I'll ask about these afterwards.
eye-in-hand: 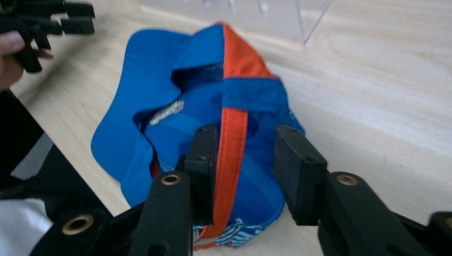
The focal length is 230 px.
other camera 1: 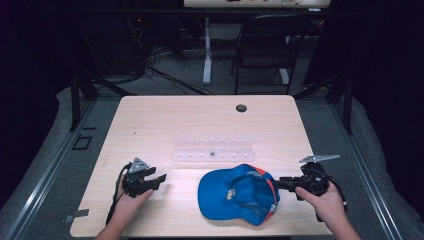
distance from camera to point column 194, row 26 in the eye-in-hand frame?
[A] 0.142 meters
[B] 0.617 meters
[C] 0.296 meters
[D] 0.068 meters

C

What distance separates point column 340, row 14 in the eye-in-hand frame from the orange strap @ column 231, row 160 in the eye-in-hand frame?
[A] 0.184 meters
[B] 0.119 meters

A

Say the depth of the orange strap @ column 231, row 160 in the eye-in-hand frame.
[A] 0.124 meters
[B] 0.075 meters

A

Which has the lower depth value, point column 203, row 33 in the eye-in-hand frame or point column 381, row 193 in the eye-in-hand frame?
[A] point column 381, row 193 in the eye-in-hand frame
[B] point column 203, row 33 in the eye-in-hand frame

A

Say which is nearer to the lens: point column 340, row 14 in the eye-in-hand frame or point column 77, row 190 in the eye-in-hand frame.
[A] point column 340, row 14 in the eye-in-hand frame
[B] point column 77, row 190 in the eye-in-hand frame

A

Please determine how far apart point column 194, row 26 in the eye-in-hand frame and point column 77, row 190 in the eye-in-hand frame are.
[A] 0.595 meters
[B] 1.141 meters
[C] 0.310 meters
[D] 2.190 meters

C

